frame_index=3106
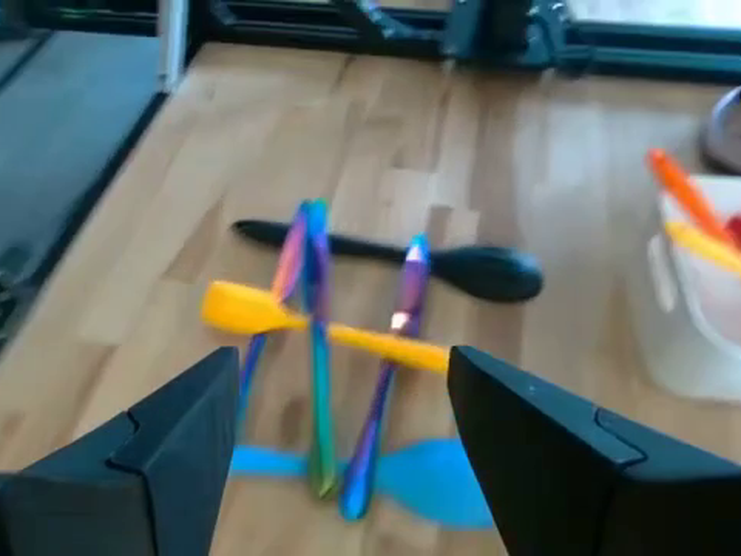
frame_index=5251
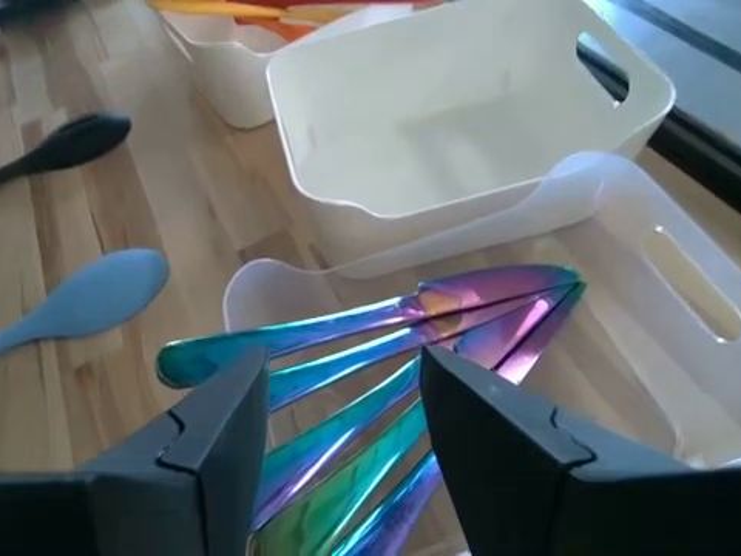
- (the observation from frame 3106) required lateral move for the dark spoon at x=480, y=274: right
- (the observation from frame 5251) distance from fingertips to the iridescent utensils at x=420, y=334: 130 mm
